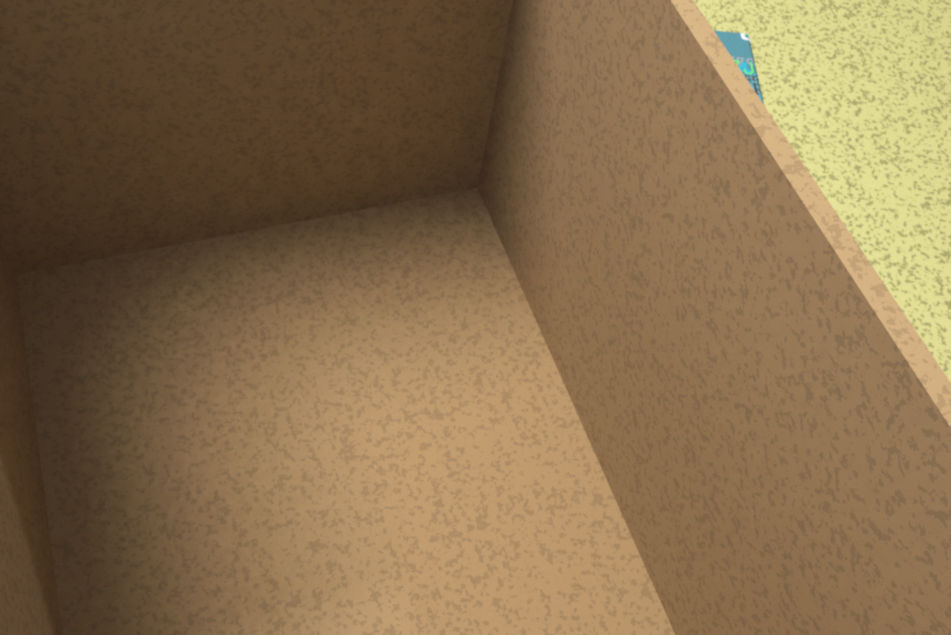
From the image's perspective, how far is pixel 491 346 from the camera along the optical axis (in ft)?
1.24

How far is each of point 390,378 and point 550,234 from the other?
8.1 cm

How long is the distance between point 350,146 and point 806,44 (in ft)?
4.41

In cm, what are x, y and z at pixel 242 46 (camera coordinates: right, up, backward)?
(-7.6, 8.8, -31.6)

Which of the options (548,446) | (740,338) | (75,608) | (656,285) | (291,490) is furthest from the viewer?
(548,446)

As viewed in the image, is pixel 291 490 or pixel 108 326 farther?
pixel 108 326

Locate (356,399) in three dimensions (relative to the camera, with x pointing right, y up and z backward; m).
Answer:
(-0.044, -0.030, -0.358)

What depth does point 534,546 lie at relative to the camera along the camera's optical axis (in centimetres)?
33.6

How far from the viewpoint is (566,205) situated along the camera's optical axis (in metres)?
0.33

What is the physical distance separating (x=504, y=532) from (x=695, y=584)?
6.9 centimetres

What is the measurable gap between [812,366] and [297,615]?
0.604 ft

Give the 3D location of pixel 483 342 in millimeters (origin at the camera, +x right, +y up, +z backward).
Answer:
(3, -10, -379)

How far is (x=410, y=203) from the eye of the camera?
0.41 metres

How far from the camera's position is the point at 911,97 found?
1.49 m

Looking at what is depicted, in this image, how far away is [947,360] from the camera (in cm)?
122.3

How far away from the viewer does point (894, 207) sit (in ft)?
4.46

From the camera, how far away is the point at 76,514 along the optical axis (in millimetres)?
322

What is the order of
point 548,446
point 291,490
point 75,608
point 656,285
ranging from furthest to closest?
point 548,446, point 291,490, point 75,608, point 656,285

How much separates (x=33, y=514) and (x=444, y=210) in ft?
0.65

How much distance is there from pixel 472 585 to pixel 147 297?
165 millimetres

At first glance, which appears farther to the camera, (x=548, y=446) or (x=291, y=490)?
(x=548, y=446)

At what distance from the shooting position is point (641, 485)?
32.5 cm

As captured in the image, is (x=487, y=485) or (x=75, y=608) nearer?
(x=75, y=608)
